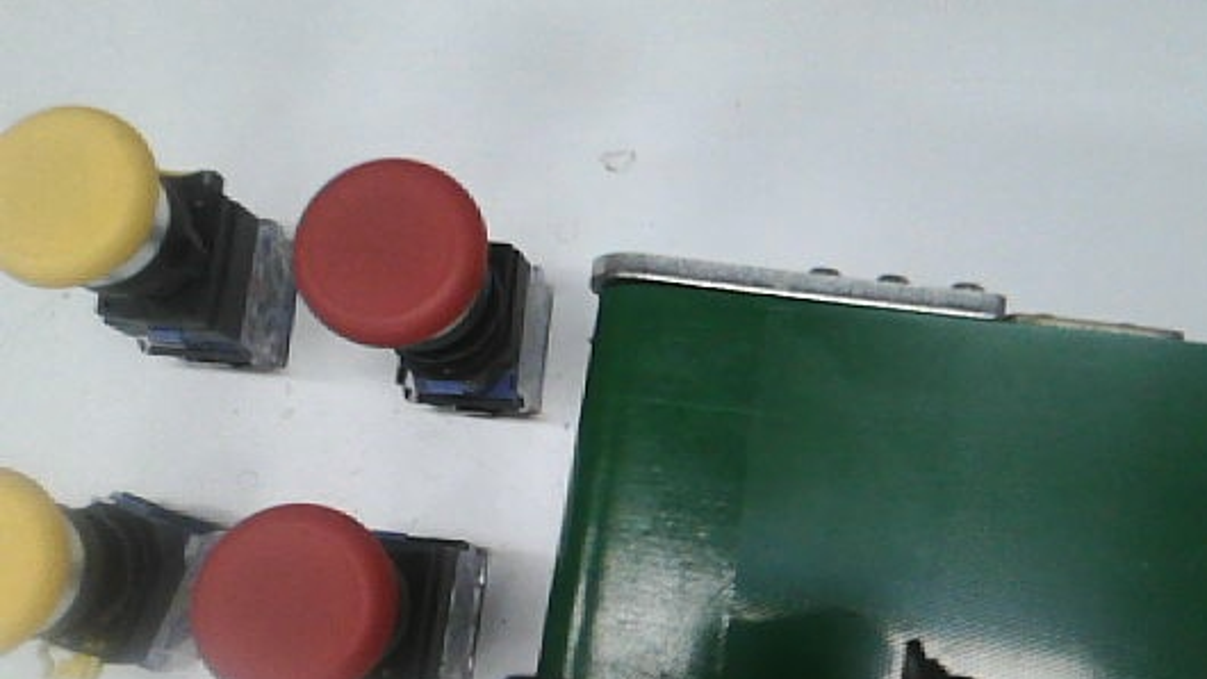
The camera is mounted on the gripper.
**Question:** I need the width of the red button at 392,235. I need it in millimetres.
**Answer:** About 37 millimetres across.

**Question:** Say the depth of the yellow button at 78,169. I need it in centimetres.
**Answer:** It's about 22.2 centimetres away.

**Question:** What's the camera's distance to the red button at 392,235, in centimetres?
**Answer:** Roughly 21.7 centimetres from the viewpoint.

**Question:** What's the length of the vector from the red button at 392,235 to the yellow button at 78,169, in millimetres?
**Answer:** Straight line: 65 millimetres.

